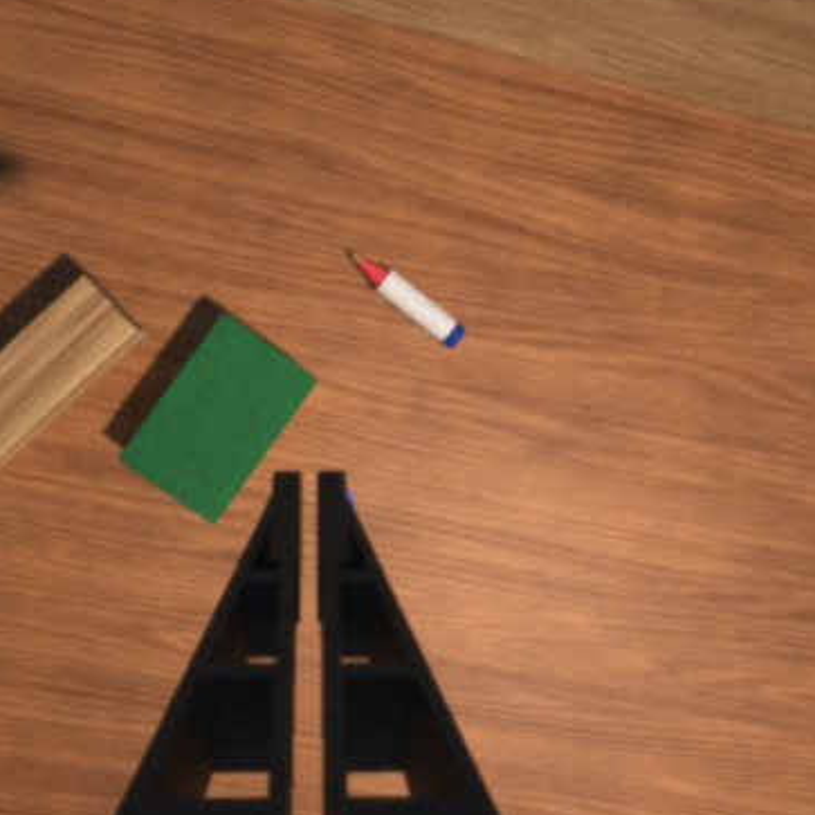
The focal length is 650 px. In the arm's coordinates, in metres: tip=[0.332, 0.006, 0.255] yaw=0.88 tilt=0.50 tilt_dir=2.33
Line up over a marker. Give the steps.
Marker: at (414, 304)
Where the gripper would land: (280, 415)
Offset right in the image ≈ 0.083 m
Offset up in the image ≈ 0.067 m
Image right, in the arm's axes = (cos(yaw), sin(yaw)) = (cos(0.88), sin(0.88)) = (0.637, 0.771)
Image up, in the arm's axes = (-sin(yaw), cos(yaw)) = (-0.771, 0.637)
Move = offset right · image right + offset up · image up = 0.083 · (0.637, 0.771) + 0.067 · (-0.771, 0.637) = (0.001, 0.107) m
New position = tip + move = (0.332, 0.006) + (0.001, 0.107) = (0.333, 0.113) m
Length of the move = √(0.001² + 0.107²) = 0.107 m
Lined up before moving (within 0.02 m)? 0.107 ≥ 0.02, so no
